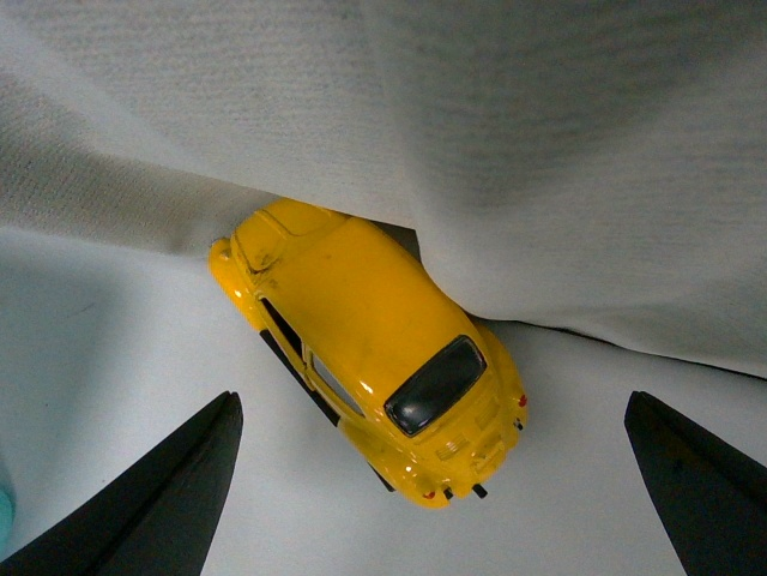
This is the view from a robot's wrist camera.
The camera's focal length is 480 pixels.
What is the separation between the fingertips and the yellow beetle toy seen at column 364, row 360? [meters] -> 0.015
